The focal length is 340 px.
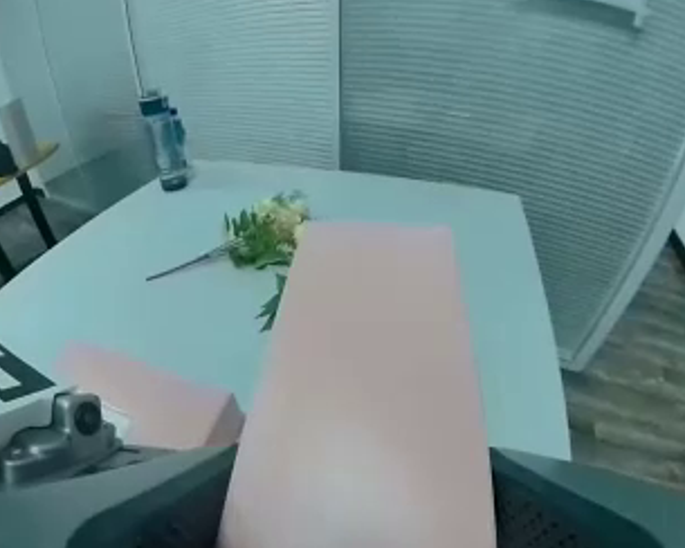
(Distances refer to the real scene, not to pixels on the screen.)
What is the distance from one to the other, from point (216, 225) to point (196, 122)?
1011 millimetres

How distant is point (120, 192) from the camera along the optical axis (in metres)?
2.08

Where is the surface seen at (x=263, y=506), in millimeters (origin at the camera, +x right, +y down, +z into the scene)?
(-18, 52, 66)

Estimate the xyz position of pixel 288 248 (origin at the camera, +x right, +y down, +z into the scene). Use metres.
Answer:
(-0.088, -0.042, 0.550)

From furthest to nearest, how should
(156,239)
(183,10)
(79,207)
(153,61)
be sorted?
(79,207) > (153,61) > (183,10) > (156,239)

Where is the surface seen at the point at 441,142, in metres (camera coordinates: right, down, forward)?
(0.315, -0.425, 1.026)

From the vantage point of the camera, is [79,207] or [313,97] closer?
[313,97]

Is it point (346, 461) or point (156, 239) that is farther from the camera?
point (156, 239)

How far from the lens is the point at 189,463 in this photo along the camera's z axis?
0.240ft

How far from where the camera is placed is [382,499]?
0.07m

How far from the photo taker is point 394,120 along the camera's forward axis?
1050 mm

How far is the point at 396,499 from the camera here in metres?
0.07

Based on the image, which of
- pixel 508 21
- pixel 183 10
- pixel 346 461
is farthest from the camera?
pixel 183 10

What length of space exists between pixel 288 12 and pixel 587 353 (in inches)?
66.41

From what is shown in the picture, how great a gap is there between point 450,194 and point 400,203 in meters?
0.14

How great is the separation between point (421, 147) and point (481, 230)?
0.53 m

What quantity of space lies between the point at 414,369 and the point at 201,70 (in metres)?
1.56

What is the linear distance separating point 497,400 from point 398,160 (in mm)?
944

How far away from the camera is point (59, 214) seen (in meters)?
2.52

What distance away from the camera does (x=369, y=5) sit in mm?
863

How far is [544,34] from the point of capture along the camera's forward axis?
0.71 metres

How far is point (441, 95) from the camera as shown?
3.086ft

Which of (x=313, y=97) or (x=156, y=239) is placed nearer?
(x=156, y=239)
